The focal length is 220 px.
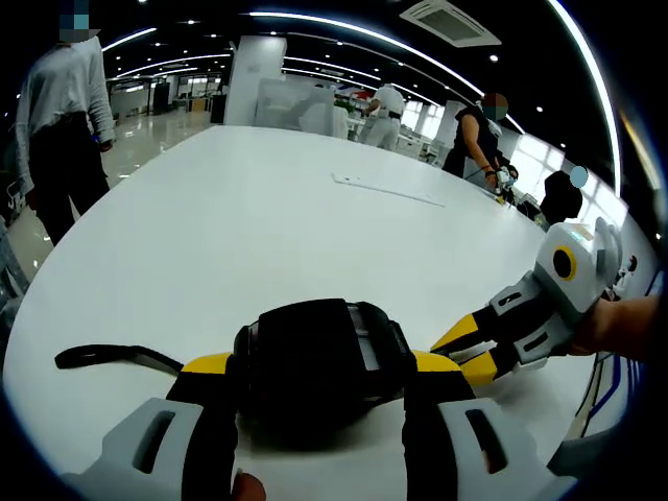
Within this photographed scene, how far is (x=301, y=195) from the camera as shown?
0.35 meters

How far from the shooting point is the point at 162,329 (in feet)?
0.41

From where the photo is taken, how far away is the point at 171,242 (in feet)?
0.65

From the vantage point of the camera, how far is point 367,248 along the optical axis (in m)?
0.27

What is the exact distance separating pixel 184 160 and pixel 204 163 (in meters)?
0.06

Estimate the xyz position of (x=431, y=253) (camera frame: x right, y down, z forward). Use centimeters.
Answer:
(15.3, -0.1, 30.8)

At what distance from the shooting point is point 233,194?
0.30 m

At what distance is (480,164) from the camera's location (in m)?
1.07

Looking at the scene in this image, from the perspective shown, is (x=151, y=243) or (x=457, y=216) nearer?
(x=151, y=243)

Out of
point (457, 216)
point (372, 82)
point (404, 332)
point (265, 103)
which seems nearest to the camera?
point (404, 332)

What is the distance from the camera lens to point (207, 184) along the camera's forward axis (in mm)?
315

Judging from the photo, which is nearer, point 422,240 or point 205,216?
point 205,216

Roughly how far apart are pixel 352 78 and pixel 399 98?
4.48 meters

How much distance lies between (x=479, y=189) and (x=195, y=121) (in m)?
5.40

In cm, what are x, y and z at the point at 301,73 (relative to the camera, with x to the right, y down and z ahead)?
(-85.5, -535.6, 489.4)

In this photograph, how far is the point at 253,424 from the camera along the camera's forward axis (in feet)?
0.33

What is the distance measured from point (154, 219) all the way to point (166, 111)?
6.13 meters
